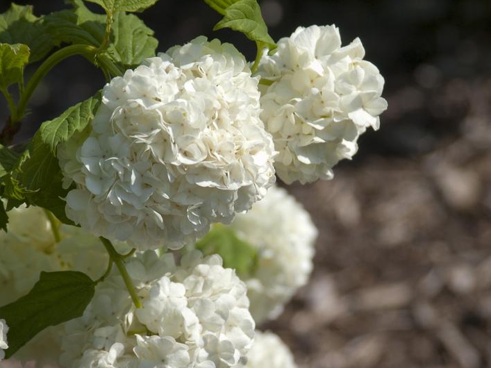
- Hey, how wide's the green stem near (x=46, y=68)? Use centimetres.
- ~0.4 cm.
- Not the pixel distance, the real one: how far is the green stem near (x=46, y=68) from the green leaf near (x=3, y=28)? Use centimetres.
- ~4.2 cm.
